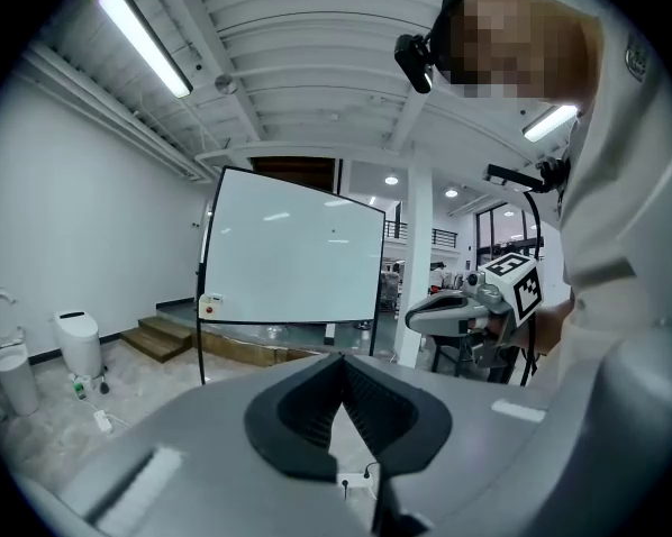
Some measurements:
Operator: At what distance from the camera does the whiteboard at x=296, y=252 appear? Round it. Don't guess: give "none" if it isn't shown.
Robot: About 102 centimetres
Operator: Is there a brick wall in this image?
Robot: No
